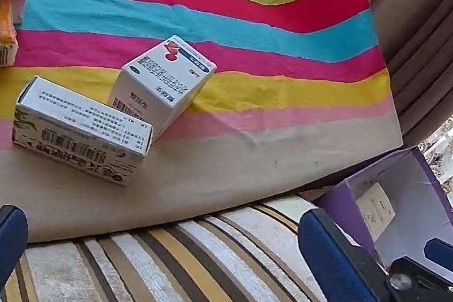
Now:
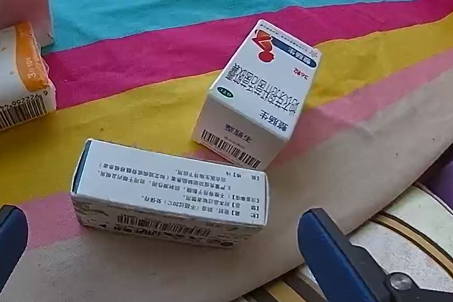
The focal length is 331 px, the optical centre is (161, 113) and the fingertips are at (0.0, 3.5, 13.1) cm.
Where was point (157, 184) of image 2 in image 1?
[75, 111]
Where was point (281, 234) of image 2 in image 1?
[162, 190]
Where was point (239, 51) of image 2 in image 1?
[152, 49]
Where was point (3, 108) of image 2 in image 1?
out of view
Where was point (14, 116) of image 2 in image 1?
out of view
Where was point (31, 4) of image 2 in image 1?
out of view
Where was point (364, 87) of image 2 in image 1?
[256, 110]
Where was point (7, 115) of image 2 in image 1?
out of view
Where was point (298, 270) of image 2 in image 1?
[178, 224]
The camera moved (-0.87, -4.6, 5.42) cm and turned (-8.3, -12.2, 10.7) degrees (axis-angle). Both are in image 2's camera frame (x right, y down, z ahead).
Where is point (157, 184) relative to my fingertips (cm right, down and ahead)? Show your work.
Same point in image 1: (75, 111)
Lens distortion: small
Corrected for the turn = (75, 111) rotated by (8.3, 12.2, -10.7) degrees = (143, 73)
Parallax in y = 73 − 184 = -111 px
Pixels from centre = 73 − 113 = -40 px
Depth = (focal length × move down − pixels from centre × move ahead) / parallax = (331 × (-4.6) − (-40) × 5.42) / (-111) = (-1522.6 − (-216.8)) / (-111) = -1305.8 / (-111) = 11.8 cm
Right of the camera = (x − centre x) × depth / focal length = (157 − 161) × 11.8 / 331 = -0.1 cm
Down from the camera = (y − centre y) × depth / focal length = (184 − 113) × 11.8 / 331 = 2.5 cm
Offset = (right, down, depth) − fingertips = (-0.1, 2.5, 11.8) − (0.0, 3.5, 13.1) = (-0.1, -1.0, -1.3) cm
Between the fingers? maybe
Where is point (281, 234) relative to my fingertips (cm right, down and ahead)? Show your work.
Same point in image 1: (162, 190)
Lens distortion: too large to triangulate
Depth by eye ≈ 14.5 cm
Right of the camera ≈ 5.8 cm
Down from the camera ≈ 5.8 cm
Offset = (right, down, depth) − fingertips = (5.8, 5.8, 14.5) − (0.0, 3.5, 13.1) = (5.8, 2.3, 1.4) cm
Between the fingers? no
